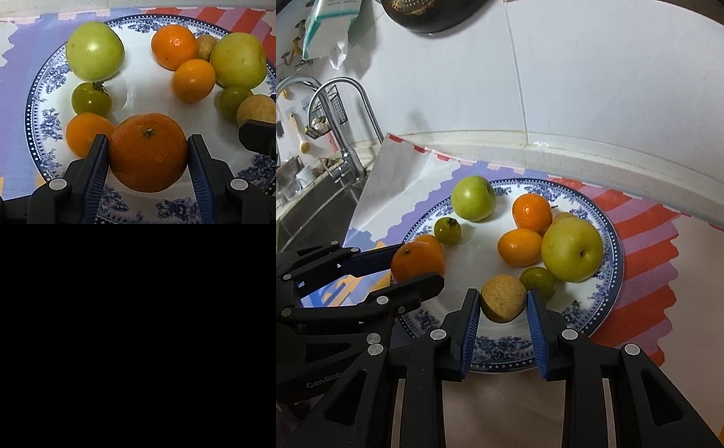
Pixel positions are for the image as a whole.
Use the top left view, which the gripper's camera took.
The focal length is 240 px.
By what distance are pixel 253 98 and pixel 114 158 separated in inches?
3.40

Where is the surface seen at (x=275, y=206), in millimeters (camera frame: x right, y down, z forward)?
(48, 36, 69)

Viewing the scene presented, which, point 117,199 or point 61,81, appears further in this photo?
point 61,81

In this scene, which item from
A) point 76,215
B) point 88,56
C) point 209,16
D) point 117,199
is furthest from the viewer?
point 209,16

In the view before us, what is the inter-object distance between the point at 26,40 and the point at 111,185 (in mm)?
190

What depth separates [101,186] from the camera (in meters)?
0.10

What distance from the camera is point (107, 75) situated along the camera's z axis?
0.612ft

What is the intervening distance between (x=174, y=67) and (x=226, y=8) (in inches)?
5.60

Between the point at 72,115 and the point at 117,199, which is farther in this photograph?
the point at 72,115

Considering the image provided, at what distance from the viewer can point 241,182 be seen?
3.08 inches

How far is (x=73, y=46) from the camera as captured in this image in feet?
0.56

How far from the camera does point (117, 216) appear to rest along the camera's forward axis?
126 millimetres

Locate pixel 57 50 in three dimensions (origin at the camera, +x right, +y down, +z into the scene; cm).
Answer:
(-7.7, -5.7, 20.9)

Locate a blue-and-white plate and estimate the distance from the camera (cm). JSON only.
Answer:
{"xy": [44, 127], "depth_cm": 16.2}

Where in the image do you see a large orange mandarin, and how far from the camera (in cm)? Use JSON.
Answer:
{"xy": [148, 151], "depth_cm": 10.1}

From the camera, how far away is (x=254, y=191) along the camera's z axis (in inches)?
2.87

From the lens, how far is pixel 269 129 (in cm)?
10.6

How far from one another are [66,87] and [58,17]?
114 millimetres

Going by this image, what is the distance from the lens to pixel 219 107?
180 mm
